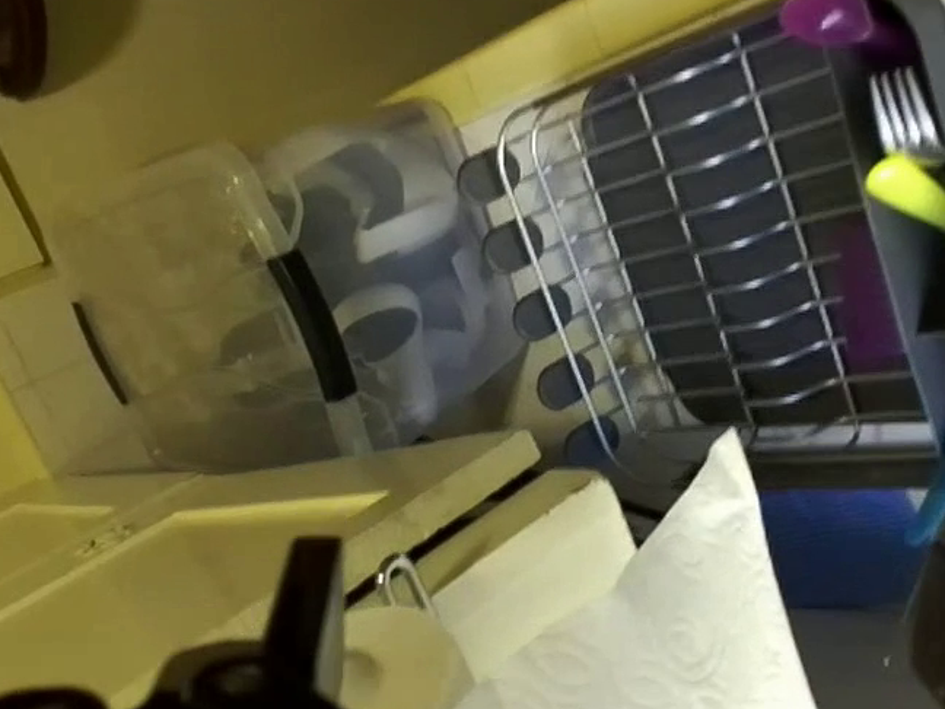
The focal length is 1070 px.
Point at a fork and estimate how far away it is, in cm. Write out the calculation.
Location: (903, 115)
Endpoints: (885, 73), (921, 165)
Size in the image = sqrt((921 - 885)**2 + (165 - 73)**2) = 99 px
Actual size ~ 5.0 cm
Distance = focal length * actual size / size in the image = 1070 * 5.0 / 99 = 54.0 cm
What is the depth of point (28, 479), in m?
1.30
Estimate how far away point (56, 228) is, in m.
1.11
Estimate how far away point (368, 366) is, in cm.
96.8
